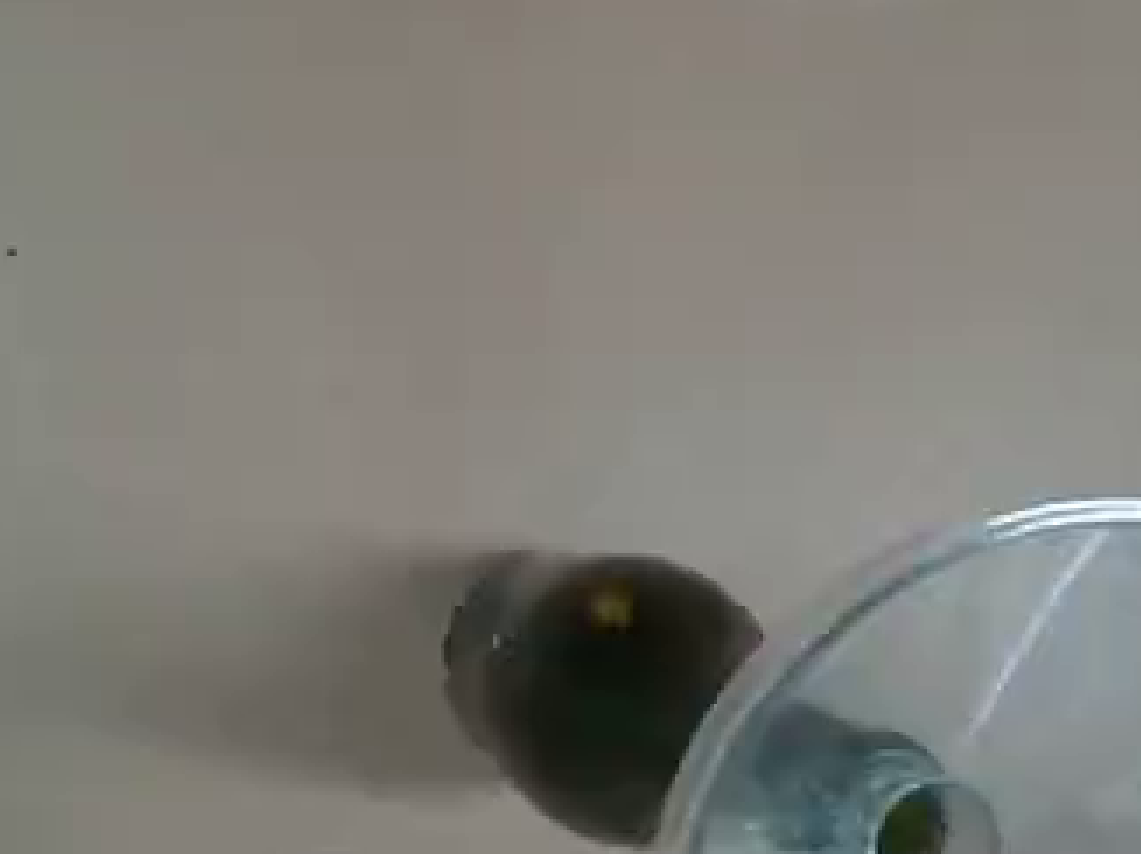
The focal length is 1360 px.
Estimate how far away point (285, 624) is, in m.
0.50
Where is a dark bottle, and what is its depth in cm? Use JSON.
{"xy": [607, 684], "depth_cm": 36.3}
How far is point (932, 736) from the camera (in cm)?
21.7
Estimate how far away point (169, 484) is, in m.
0.49
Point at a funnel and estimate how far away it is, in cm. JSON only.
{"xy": [1107, 838], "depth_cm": 22.9}
